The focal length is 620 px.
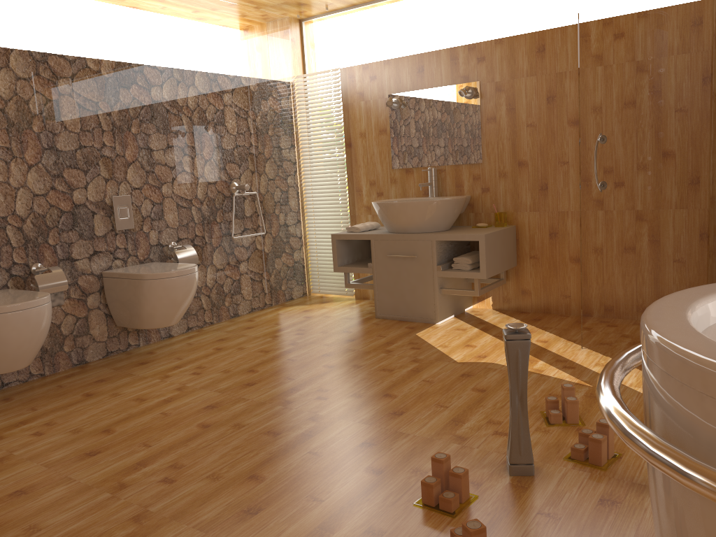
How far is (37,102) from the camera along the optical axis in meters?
3.24

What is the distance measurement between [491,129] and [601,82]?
110cm

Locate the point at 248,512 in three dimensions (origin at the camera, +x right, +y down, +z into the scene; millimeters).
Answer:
(-325, 725, 1844)

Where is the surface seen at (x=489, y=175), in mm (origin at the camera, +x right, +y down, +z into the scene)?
(866, -613, 4075)

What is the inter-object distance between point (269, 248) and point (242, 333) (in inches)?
36.1

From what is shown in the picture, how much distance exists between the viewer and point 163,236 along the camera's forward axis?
12.9 feet

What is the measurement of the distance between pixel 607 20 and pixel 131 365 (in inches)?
119

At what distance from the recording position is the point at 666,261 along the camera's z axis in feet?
10.5

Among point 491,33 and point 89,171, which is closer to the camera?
point 89,171

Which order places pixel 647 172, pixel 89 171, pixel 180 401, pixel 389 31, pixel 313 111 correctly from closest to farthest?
pixel 180 401, pixel 647 172, pixel 89 171, pixel 389 31, pixel 313 111

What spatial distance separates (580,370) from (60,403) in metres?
2.43

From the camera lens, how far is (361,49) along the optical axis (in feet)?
15.2

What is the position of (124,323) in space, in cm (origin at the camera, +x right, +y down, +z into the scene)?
(-135, 32, 359)

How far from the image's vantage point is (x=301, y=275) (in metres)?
5.02

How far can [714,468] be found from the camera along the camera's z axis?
0.79 m

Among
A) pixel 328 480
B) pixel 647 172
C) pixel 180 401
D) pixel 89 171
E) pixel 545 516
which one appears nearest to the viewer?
pixel 545 516

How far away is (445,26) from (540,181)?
129cm

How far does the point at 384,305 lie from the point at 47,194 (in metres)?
2.10

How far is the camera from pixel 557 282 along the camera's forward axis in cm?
393

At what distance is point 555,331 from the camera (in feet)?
11.7

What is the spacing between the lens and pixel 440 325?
3878mm

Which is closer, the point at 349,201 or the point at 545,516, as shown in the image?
the point at 545,516

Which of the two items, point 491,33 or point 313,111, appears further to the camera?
point 313,111
